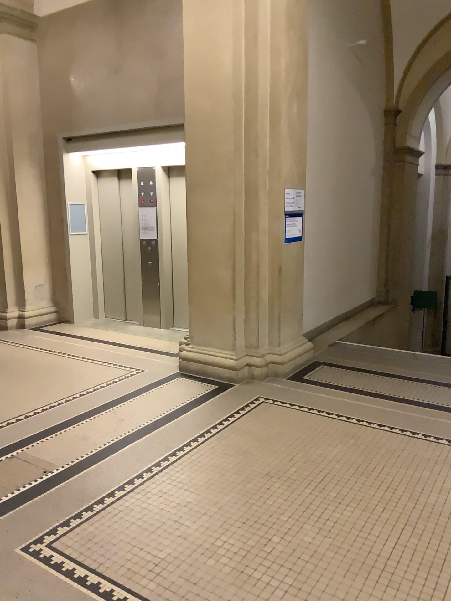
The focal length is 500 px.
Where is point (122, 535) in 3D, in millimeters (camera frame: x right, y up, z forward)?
(-513, -1211, 2502)

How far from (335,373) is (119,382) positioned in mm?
2091

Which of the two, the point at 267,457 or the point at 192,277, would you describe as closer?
the point at 267,457

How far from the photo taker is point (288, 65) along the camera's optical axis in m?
4.67

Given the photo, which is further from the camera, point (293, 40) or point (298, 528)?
point (293, 40)

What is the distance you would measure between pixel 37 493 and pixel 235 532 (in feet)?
3.89

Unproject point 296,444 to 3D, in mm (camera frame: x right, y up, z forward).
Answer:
(495, -1039, 3459)

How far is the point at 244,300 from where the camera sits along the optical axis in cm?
480

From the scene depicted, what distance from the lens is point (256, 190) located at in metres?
4.70

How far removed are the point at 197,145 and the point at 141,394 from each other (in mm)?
2343

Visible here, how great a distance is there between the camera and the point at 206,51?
4.48 meters

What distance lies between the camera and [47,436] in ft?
11.7

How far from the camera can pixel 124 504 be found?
9.05 ft

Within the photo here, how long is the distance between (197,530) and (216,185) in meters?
3.05

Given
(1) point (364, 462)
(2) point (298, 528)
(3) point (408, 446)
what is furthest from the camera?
(3) point (408, 446)

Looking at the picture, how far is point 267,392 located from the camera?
4.45m

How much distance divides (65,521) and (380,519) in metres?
1.64

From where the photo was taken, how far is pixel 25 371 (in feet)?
16.3

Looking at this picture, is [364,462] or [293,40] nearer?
[364,462]

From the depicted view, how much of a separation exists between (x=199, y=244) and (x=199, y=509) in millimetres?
2693

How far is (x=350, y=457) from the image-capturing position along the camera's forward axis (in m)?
3.25

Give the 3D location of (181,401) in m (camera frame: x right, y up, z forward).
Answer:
(-0.37, -0.92, 4.27)

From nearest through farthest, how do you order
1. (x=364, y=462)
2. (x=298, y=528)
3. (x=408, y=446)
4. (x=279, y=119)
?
(x=298, y=528) < (x=364, y=462) < (x=408, y=446) < (x=279, y=119)
